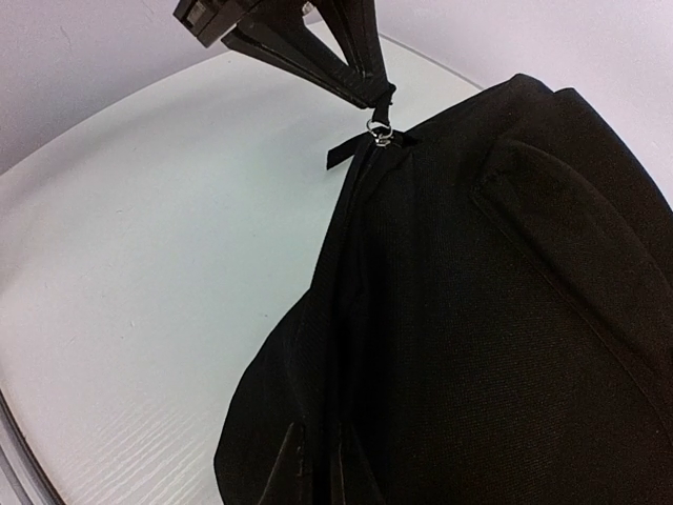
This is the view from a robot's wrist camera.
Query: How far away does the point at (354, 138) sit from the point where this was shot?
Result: 0.390 meters
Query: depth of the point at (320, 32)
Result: 0.550 meters
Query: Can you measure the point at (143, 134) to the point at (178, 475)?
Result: 0.345 meters
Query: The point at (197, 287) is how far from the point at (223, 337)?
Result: 0.047 meters
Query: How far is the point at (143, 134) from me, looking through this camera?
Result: 0.360 meters
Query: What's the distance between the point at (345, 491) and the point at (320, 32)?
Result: 0.652 meters
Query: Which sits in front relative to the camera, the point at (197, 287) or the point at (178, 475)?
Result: the point at (178, 475)
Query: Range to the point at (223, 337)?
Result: 0.253 meters
